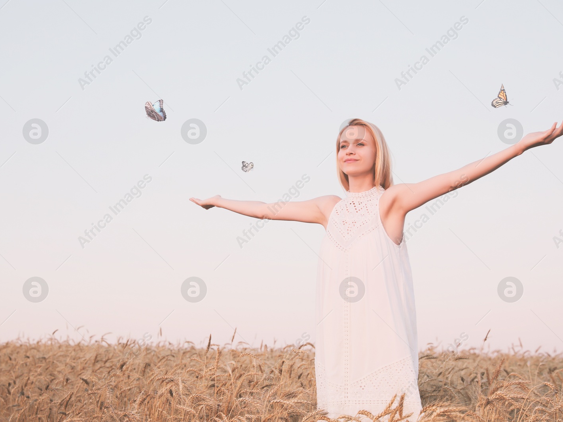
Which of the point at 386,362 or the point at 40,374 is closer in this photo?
the point at 386,362

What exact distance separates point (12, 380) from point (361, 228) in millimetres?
4533

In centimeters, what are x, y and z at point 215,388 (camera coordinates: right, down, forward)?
(-55, 146, 425)

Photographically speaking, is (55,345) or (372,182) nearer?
(372,182)

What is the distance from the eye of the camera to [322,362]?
163 inches

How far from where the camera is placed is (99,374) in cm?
574

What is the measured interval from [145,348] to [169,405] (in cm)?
261

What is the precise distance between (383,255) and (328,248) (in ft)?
1.55

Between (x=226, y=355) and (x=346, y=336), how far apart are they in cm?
386

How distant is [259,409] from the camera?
3.83 metres

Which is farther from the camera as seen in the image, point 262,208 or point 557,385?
point 557,385

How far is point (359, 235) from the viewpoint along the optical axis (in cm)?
407

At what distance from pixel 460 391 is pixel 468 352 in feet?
10.6

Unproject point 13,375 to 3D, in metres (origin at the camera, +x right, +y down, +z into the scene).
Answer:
(-3.20, 1.97, 6.15)

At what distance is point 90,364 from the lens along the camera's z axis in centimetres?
632

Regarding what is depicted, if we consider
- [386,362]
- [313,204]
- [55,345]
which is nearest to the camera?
[386,362]

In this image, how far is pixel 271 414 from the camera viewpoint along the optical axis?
3.51 m

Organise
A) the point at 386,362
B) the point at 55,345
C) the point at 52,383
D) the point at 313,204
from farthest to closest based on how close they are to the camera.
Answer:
the point at 55,345
the point at 52,383
the point at 313,204
the point at 386,362

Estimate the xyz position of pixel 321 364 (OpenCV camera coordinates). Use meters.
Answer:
(0.32, 1.23, 4.15)

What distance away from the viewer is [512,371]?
635 cm

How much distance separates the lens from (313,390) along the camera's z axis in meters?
4.88

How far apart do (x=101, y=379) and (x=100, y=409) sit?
4.52 ft

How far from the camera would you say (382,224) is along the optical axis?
4079 mm
